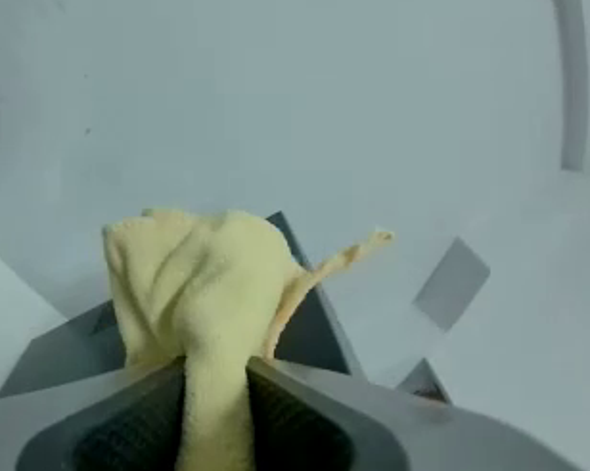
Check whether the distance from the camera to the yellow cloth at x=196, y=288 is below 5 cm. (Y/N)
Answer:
N.
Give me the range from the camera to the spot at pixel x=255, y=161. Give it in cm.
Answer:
Around 53.5 cm.
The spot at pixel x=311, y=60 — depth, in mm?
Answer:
The spot at pixel x=311, y=60 sits about 468 mm away.
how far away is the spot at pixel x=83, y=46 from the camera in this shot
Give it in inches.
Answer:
The spot at pixel x=83, y=46 sits about 13.1 in away.
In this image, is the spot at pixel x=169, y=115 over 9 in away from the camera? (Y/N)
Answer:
Y.
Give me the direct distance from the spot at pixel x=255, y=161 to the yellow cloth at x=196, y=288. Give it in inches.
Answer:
approx 17.7 in
